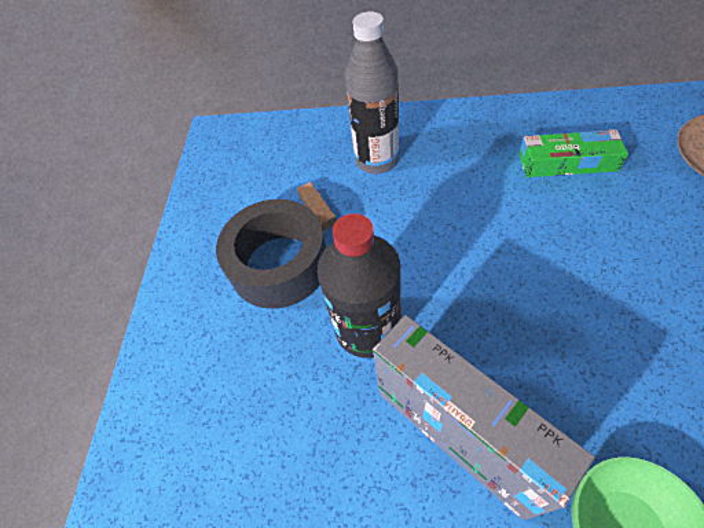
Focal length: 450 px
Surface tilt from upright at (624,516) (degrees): 90°
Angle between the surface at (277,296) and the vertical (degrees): 0°
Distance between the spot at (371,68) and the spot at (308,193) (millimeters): 163 mm
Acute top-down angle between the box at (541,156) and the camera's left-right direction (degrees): 0°
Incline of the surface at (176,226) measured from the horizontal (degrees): 0°
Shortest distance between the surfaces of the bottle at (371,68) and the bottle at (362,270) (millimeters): 182 mm
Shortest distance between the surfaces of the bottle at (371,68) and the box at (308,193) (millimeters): 69 mm
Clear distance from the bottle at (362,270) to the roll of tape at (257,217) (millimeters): 39 mm
